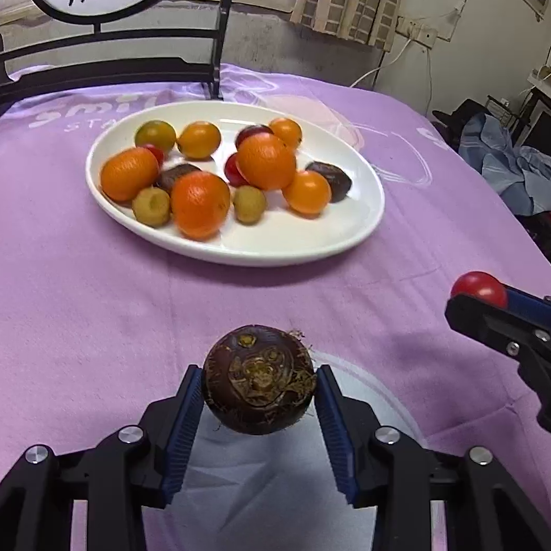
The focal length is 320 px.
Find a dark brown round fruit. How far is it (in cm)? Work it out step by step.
Pixel: (259, 380)
Edge pixels: (203, 377), (315, 382)
Size in pixels = √((315 - 203)² + (382 - 377)²) = 112 px
True size ≈ 4.0 cm
Distance = focal length · true size / size in pixels = 320 · 4.0 / 112 = 11.4 cm
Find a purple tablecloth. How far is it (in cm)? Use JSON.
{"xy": [1, 291], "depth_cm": 16.6}
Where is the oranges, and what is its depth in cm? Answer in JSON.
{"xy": [200, 204], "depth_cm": 19.0}
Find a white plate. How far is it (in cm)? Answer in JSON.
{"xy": [368, 223], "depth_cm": 22.6}
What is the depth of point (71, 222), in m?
0.212
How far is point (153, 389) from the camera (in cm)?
15.7
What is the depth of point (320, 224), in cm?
25.2
